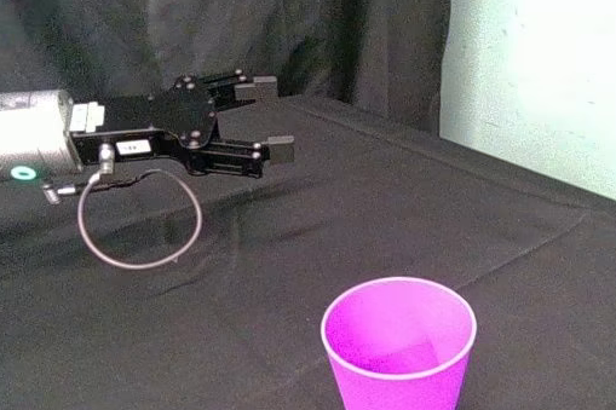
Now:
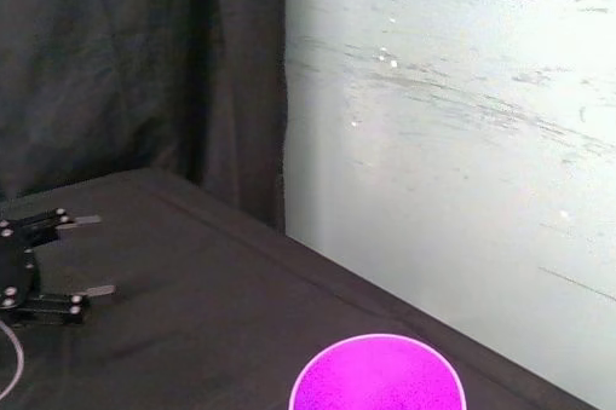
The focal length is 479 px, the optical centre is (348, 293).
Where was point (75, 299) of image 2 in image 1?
[256, 146]
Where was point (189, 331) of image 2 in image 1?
[356, 220]
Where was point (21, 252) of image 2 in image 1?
[203, 102]
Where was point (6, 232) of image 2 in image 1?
[190, 86]
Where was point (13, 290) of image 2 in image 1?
[198, 133]
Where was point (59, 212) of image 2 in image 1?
[239, 71]
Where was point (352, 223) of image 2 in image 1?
[511, 153]
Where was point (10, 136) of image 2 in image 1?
[181, 55]
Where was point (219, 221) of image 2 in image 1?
[378, 131]
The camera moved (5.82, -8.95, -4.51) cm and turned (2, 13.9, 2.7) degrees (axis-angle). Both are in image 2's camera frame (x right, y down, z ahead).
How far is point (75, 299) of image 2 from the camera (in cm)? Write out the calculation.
In image 1: (256, 146)
Lens distortion: small
With the camera's turn undone = (256, 146) rotated by (-2, -13.9, -2.7) degrees = (121, 161)
Shift in y = 161 − 299 = -138 px
Pixels from centre = 161 − 293 = -132 px
Depth = (focal length × move down − pixels from centre × move ahead) ÷ shift = (479 × (-8.95) − (-132) × (-4.51)) ÷ (-138) = (-4287.05 − 595.32) ÷ (-138) = -4882.37 ÷ (-138) = 35.4 cm
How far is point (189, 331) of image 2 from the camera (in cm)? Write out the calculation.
In image 1: (356, 220)
Lens distortion: small
With the camera's turn undone = (356, 220) rotated by (-2, -13.9, -2.7) degrees = (235, 238)
Shift in y = 238 − 331 = -93 px
Pixels from centre = 238 − 293 = -55 px
Depth = (focal length × move down − pixels from centre × move ahead) ÷ shift = (479 × (-8.95) − (-55) × (-4.51)) ÷ (-93) = (-4287.05 − 248.05) ÷ (-93) = -4535.1 ÷ (-93) = 48.8 cm
